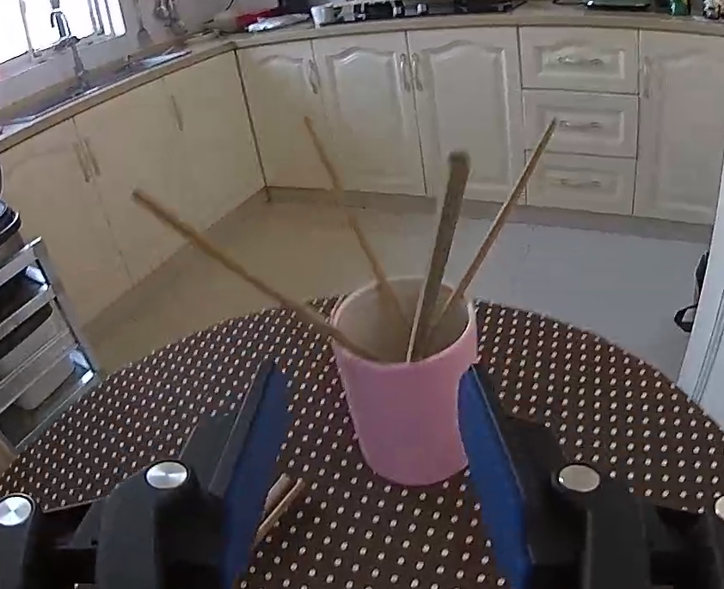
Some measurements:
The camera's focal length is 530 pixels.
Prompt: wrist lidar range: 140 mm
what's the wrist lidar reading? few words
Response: 140 mm

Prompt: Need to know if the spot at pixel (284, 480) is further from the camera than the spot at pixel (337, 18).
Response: Nope

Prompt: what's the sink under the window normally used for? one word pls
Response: Washing

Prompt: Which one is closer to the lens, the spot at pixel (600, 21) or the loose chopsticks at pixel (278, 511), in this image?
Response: The loose chopsticks at pixel (278, 511)

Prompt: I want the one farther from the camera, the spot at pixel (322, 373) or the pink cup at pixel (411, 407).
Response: The spot at pixel (322, 373)

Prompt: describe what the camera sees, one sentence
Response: A gripper with blue-lined fingers is positioned at a pink cup holding four thin sticks on a dotted brown tablecloth, with cream kitchen cabinets in the background.

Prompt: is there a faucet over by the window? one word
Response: Yes

